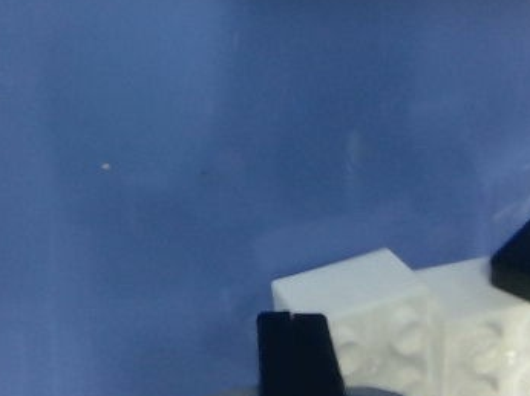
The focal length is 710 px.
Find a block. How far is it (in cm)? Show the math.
Pixel: (372, 298)
Endpoints: (323, 267), (428, 380)
Size in pixels = sqrt((428 - 323)^2 + (380 - 267)^2) = 154 px
Actual size: about 3.4 cm
Distance from the camera = focal length * actual size / size in pixels = 710 * 3.4 / 154 = 15.7 cm
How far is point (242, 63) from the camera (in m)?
0.15
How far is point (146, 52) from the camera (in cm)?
14.7
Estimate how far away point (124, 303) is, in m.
0.16
